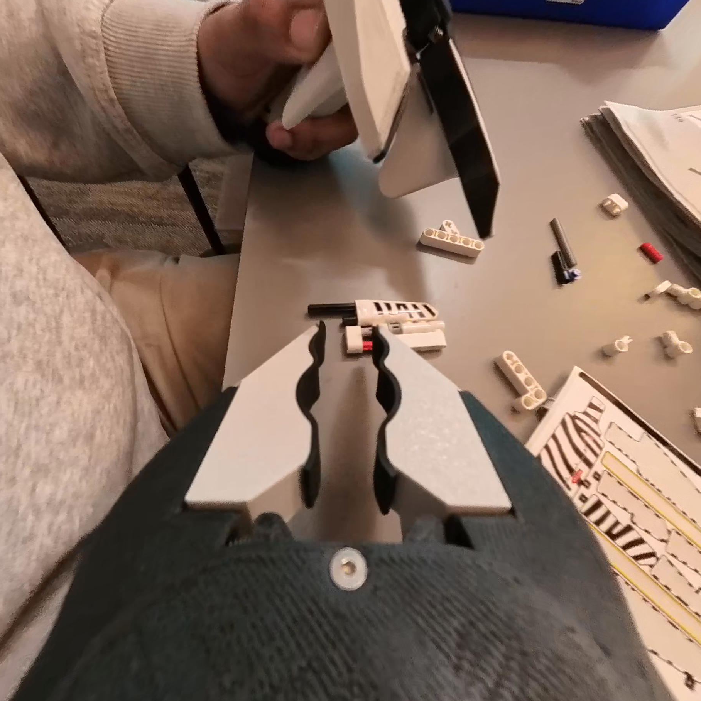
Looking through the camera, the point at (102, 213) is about 102.5 cm away.
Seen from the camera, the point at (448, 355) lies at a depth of 17.5 cm.
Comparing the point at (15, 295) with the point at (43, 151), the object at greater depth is the point at (43, 151).
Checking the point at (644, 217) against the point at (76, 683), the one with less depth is the point at (76, 683).
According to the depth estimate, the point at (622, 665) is 4.3 cm from the camera.
